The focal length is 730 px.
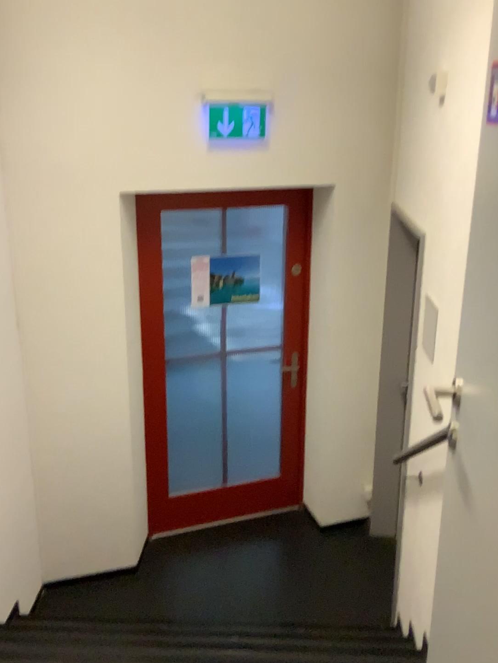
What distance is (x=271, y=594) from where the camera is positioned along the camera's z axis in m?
3.90

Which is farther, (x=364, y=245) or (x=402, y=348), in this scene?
(x=364, y=245)

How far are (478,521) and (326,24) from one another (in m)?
3.09

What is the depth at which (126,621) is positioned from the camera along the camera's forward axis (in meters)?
3.63

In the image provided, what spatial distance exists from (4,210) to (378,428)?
2388 mm

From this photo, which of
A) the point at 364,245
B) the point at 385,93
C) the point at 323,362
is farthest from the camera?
the point at 323,362

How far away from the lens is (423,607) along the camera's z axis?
9.53 feet

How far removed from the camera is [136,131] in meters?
3.43

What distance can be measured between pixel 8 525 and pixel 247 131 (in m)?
2.20

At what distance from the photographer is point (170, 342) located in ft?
13.8

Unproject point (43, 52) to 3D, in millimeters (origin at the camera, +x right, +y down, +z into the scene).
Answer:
(-903, -1228, 3194)

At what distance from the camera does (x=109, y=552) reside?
404 cm

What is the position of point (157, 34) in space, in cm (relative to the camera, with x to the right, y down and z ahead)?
(-42, -136, 334)

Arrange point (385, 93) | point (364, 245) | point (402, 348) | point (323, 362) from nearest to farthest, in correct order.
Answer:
1. point (402, 348)
2. point (385, 93)
3. point (364, 245)
4. point (323, 362)

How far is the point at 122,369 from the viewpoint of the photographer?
376cm

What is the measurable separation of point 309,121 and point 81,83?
3.77ft

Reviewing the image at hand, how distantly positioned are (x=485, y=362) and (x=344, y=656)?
5.82ft

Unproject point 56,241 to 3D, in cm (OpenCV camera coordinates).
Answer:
(-91, -42, 345)

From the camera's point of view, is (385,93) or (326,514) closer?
(385,93)

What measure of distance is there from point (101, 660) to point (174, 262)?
7.39 ft

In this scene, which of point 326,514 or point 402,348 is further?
point 326,514

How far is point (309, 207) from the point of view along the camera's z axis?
13.6 ft

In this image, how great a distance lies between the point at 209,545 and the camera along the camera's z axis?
4.35m
